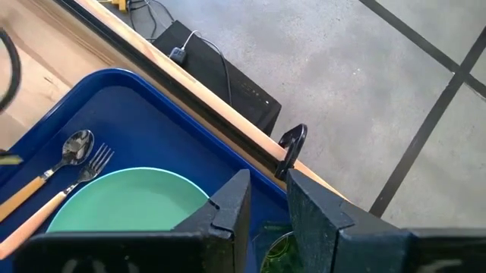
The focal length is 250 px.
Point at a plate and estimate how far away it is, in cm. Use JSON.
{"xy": [140, 199], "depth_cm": 37.6}
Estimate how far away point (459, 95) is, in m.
1.494
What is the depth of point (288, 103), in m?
1.352
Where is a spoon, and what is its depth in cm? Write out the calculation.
Position in the image: (78, 144)
Opposite edges: (15, 209), (92, 133)
Span in the image = √((92 − 15)² + (209 − 133)²) = 108 px
Physical span ≈ 15.4 cm
Distance = focal length × physical span / span in the image = 250 × 15.4 / 108 = 35.6 cm
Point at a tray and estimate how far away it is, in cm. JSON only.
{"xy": [114, 105], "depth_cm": 39.8}
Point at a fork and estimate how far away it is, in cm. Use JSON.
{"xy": [92, 169], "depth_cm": 37.7}
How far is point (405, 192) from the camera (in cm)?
135.1
